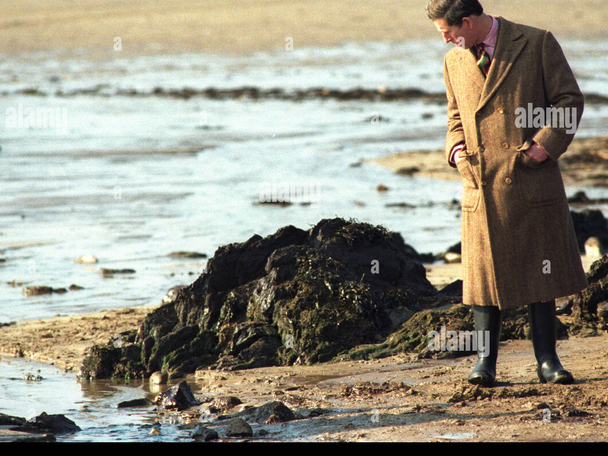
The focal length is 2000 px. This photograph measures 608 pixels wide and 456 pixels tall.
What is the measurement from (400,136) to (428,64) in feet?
77.7

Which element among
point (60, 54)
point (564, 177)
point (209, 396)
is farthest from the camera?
point (60, 54)

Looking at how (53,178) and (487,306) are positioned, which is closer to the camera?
(487,306)

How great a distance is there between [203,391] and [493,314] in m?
2.38

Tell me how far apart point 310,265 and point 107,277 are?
5130 mm

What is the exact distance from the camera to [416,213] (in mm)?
23759

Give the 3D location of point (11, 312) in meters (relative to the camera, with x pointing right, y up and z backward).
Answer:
(-2.41, -0.70, -16.46)

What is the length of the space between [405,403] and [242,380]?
1984mm

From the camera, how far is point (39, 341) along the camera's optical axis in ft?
48.2

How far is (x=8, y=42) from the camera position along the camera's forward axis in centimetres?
6791

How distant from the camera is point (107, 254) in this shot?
2028 centimetres

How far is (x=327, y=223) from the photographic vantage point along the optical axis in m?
14.8

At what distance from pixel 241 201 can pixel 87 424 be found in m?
14.6

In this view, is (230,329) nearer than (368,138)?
Yes

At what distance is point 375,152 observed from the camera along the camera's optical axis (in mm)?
32879

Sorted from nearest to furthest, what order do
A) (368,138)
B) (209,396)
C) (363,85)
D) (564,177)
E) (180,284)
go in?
(209,396)
(180,284)
(564,177)
(368,138)
(363,85)

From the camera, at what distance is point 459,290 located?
1507 centimetres

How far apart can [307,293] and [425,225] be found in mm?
9097

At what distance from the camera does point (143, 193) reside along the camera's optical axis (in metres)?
26.6

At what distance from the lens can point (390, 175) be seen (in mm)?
28803

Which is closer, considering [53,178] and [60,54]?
[53,178]

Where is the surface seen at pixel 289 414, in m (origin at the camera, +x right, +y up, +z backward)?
(-0.08, -0.97, -10.37)

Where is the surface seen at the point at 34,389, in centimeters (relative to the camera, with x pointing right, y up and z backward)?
(-168, -101, -1243)
